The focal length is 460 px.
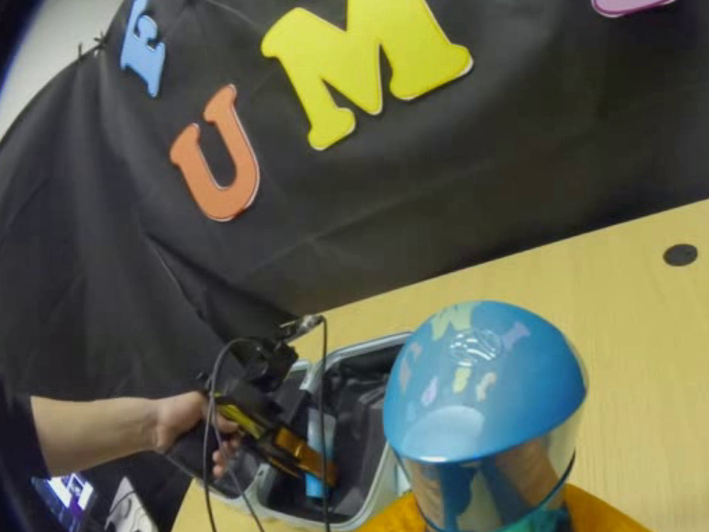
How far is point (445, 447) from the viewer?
67 millimetres

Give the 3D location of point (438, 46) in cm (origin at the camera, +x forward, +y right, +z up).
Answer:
(69.4, 11.3, 42.3)

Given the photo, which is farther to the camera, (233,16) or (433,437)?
(233,16)

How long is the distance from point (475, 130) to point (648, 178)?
327 mm

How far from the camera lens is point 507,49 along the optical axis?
0.656m

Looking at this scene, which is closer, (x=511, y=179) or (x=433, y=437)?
(x=433, y=437)

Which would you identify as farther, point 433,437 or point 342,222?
point 342,222

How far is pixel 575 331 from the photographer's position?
58.2 cm

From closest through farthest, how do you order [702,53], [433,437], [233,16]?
[433,437] → [702,53] → [233,16]

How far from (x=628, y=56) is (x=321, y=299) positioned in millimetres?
857

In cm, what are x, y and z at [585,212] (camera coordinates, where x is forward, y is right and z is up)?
(77.5, 42.0, 12.4)

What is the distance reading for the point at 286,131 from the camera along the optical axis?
88.9cm

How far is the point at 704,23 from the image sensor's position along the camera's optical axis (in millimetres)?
498

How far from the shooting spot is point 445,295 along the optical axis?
34.31 inches

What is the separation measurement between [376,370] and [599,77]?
0.668m

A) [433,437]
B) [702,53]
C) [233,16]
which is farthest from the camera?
[233,16]

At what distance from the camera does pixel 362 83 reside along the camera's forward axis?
2.564ft

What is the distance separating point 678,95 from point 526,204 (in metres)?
0.366

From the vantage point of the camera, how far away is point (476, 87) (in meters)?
0.709

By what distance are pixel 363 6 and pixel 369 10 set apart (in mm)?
15

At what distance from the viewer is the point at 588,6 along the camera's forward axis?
56.4cm

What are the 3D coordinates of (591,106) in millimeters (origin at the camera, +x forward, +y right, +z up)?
(661, 371, 319)

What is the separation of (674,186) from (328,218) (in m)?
0.682
